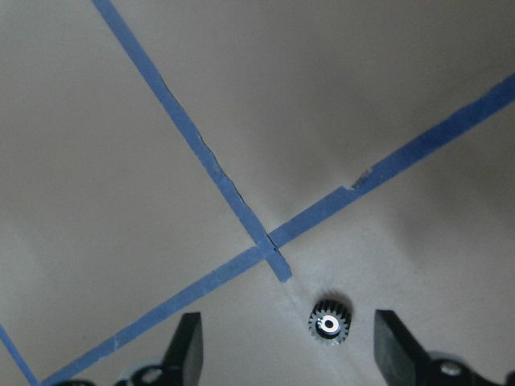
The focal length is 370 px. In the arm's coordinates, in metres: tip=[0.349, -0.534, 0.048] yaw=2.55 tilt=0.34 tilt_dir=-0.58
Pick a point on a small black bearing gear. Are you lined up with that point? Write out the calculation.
Small black bearing gear: at (330, 318)
Going straight down, the gripper lands at: (311, 286)
Offset right in the picture ≈ 0.011 m
Offset up in the picture ≈ -0.015 m
Picture right, in the arm's axes = (cos(yaw), sin(yaw)) = (cos(2.55), sin(2.55)) = (-0.830, 0.558)
Picture up, in the arm's axes = (-sin(yaw), cos(yaw)) = (-0.558, -0.830)
Move = offset right × picture right + offset up × picture up = 0.011 × (-0.830, 0.558) + (-0.015) × (-0.558, -0.830) = (-0.001, 0.019) m
New position = tip + move = (0.349, -0.534) + (-0.001, 0.019) = (0.348, -0.515) m
Length of the move = √((-0.001)² + 0.019²) = 0.019 m
Lined up (within 0.02 m)? 0.019 < 0.02, so yes
